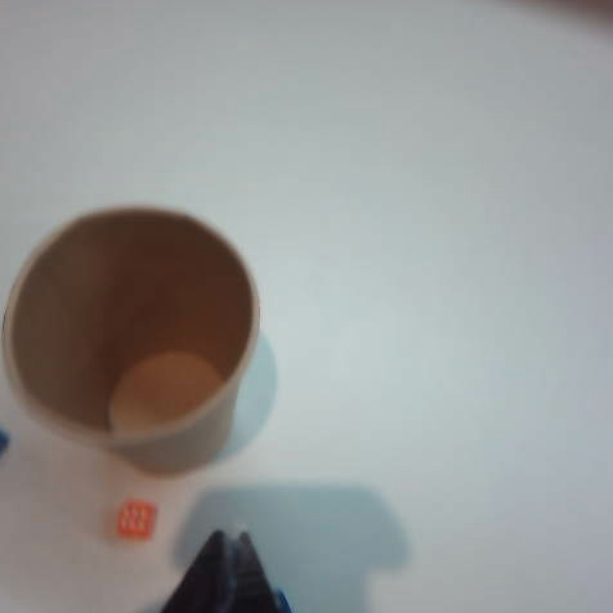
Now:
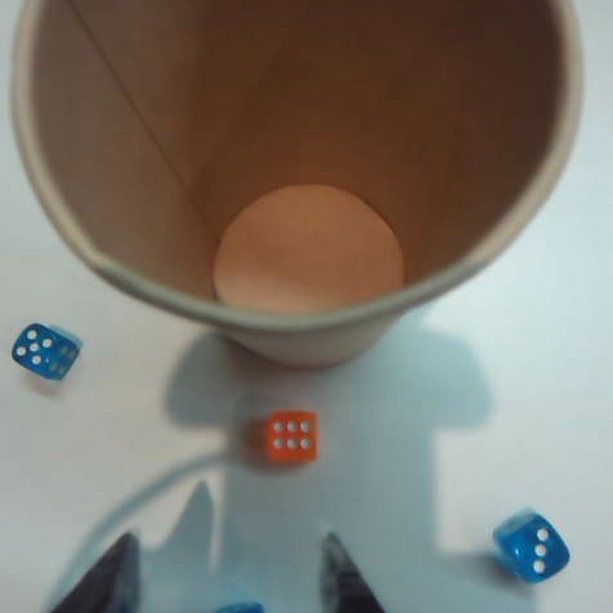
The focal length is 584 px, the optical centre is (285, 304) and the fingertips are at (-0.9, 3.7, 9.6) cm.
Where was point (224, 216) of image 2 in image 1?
[120, 373]
